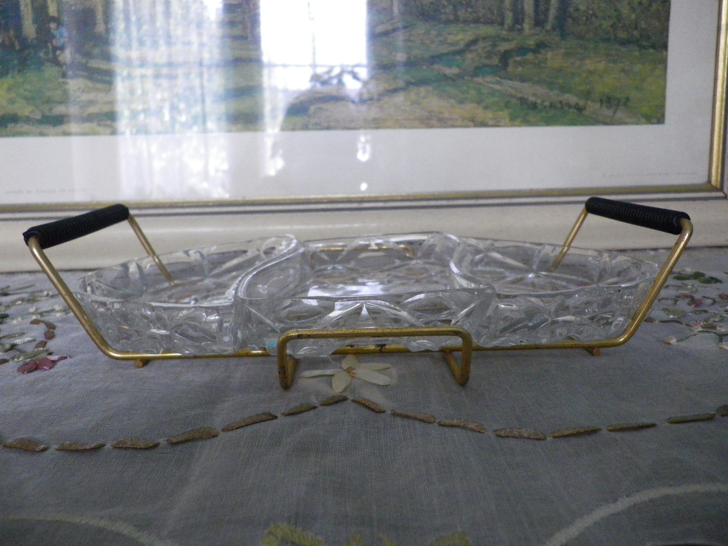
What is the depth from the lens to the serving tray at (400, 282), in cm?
37.8
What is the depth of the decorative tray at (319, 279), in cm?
37.8
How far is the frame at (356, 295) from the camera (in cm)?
37.8
